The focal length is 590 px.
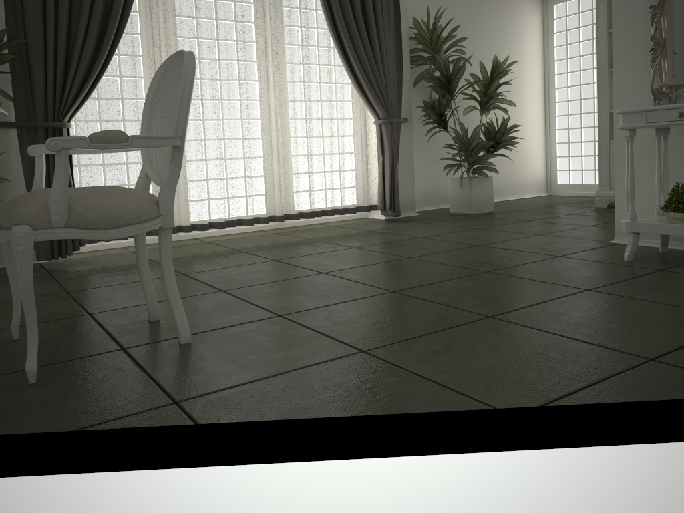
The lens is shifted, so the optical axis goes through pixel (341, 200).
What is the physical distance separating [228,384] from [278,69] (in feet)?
12.3

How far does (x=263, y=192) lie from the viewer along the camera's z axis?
492 cm

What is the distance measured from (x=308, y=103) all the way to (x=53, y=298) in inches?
111

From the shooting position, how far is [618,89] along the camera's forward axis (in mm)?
3646

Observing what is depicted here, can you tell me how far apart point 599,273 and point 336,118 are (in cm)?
300

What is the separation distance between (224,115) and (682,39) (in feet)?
10.6

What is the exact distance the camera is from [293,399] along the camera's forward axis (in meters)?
1.55

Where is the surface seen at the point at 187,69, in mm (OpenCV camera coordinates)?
(-539, -457, 2056)

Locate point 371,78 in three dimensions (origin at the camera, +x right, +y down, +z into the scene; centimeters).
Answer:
(26, -108, 523)

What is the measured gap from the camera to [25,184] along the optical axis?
4.04 meters

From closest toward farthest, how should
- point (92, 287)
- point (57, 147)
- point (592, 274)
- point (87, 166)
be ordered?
point (57, 147) < point (592, 274) < point (92, 287) < point (87, 166)

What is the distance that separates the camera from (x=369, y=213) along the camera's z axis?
5.95m

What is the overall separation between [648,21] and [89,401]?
11.4ft

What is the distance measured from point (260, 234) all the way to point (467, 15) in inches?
141

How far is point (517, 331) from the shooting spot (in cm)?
203

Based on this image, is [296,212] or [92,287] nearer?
[92,287]

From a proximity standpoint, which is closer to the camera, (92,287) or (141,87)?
(92,287)

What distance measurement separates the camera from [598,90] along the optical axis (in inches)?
227

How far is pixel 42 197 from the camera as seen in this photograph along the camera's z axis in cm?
184

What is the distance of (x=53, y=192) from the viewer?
1.78m

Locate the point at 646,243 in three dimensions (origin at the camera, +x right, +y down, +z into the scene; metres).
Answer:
(1.85, 0.26, 3.57)

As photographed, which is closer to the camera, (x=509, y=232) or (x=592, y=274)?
(x=592, y=274)

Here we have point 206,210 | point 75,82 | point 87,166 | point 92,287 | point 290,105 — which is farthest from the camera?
point 290,105
